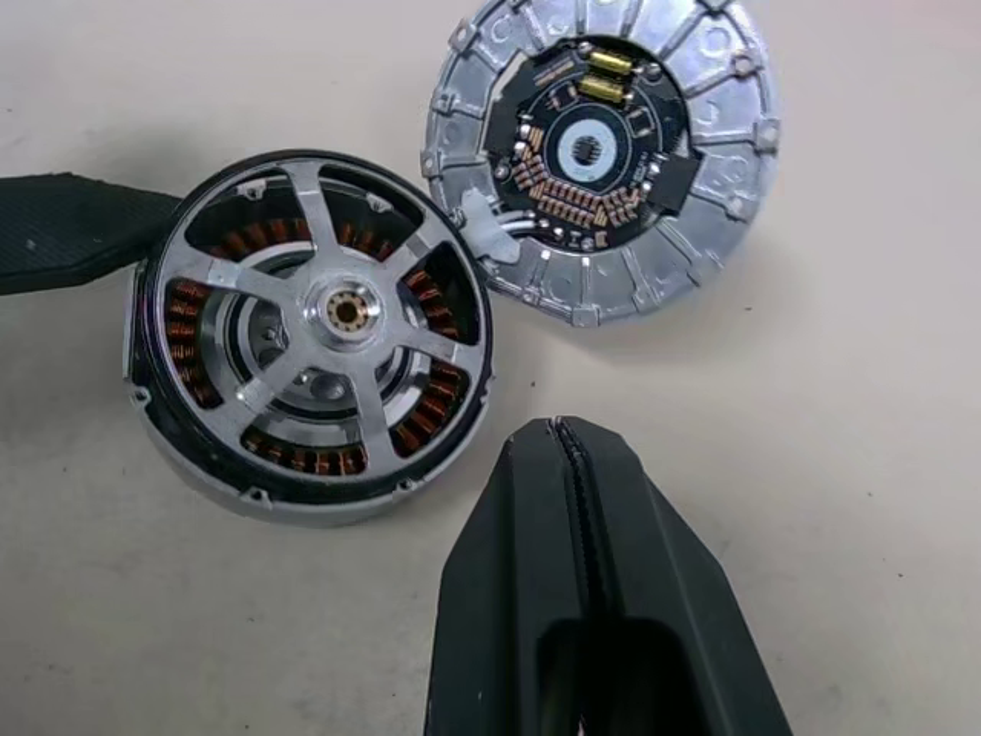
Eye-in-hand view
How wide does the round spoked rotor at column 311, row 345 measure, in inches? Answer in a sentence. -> The round spoked rotor at column 311, row 345 is approximately 3.1 in in width.
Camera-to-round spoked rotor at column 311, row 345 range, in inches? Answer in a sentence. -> From the viewpoint of this photo, the round spoked rotor at column 311, row 345 is 5.5 in away.
